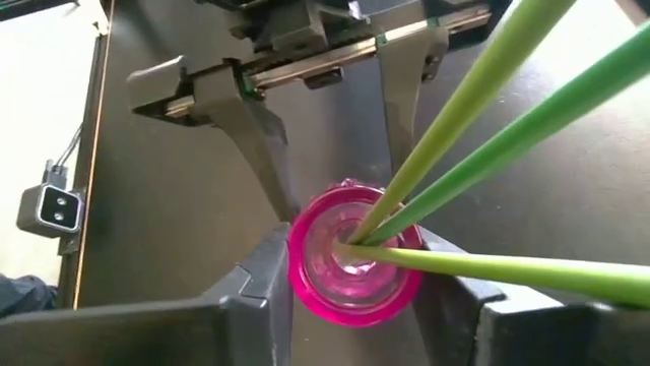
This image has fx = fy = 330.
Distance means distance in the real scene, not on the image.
**Question:** Checking: how far is the spot at pixel <5, 295> from the spot at pixel <77, 231>?
**Answer:** About 0.81 meters apart.

**Question:** Estimate depth: the spot at pixel <163, 16>.
**Answer:** It's roughly 0.52 meters from the lens.

**Question:** From the camera, how far is the spot at pixel <275, 301>?
**Answer:** I'd say 0.06 meters.

